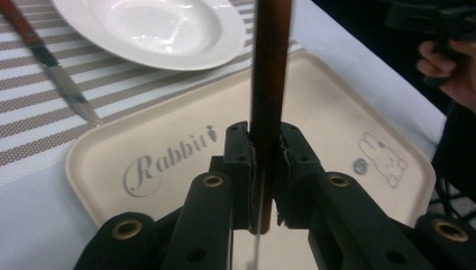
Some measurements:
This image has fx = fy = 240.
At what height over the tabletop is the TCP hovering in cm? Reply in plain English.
The drop is 11.3 centimetres.
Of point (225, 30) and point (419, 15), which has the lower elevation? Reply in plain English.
Point (225, 30) is lower.
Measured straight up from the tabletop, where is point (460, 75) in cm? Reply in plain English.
Its height is 10.9 centimetres.
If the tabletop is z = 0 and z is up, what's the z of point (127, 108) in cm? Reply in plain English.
Its height is 0.0 centimetres.
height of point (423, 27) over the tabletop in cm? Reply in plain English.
Its height is 13.9 centimetres.
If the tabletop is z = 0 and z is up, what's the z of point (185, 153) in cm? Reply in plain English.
Its height is 0.0 centimetres.
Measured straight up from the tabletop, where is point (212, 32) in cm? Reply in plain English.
It's 1.8 centimetres up.
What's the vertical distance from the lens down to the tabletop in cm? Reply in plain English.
It's 20.0 centimetres up.
